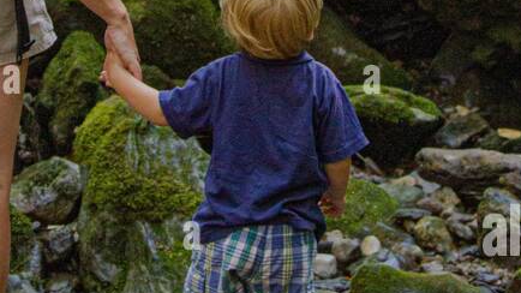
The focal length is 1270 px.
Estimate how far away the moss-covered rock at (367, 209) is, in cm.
630.1
